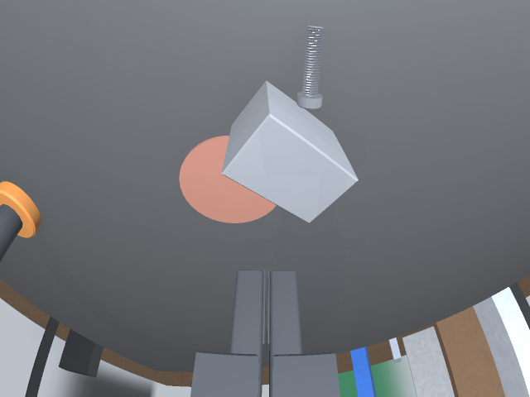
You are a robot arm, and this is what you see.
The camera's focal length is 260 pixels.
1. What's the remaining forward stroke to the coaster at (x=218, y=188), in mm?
127mm
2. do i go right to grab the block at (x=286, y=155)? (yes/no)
yes
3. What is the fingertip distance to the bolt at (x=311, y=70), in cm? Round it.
14cm
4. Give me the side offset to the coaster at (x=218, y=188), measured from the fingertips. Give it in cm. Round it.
left: 5cm
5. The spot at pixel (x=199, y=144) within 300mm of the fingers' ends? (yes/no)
yes
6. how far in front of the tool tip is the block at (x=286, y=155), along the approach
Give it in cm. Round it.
6cm
